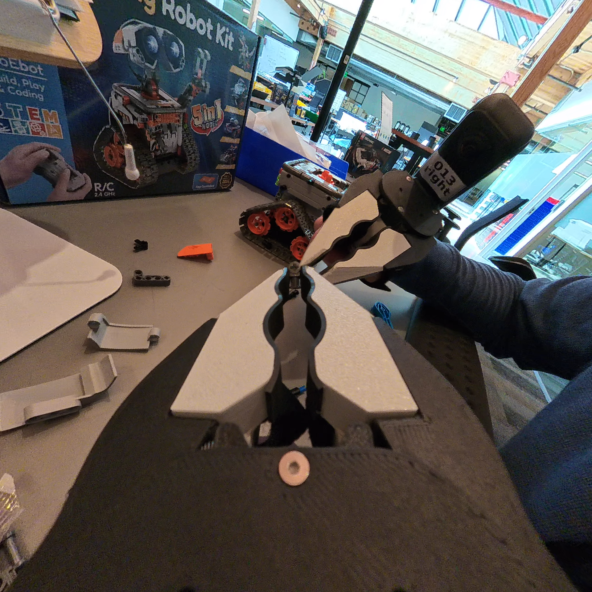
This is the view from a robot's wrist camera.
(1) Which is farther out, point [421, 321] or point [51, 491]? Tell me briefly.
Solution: That would be point [421, 321].
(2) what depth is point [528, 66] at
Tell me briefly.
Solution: About 367.9 centimetres from the camera.
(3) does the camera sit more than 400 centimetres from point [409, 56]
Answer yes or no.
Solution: Yes.
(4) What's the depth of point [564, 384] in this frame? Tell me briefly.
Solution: It's roughly 204.1 centimetres from the lens.
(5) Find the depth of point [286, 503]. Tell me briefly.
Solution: Estimated at 4.5 centimetres.
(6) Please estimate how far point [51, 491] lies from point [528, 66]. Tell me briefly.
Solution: It's about 613.3 centimetres.
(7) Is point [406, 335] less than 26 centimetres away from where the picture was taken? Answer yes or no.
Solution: No.
